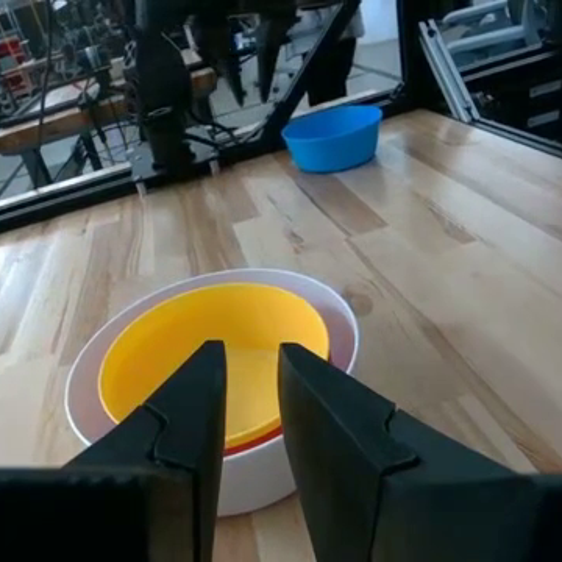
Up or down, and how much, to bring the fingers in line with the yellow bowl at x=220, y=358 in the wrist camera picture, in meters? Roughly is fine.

up: 0.01

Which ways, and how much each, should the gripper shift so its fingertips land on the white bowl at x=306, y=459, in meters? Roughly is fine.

right: 0.01, down: 0.00 and back: 0.03

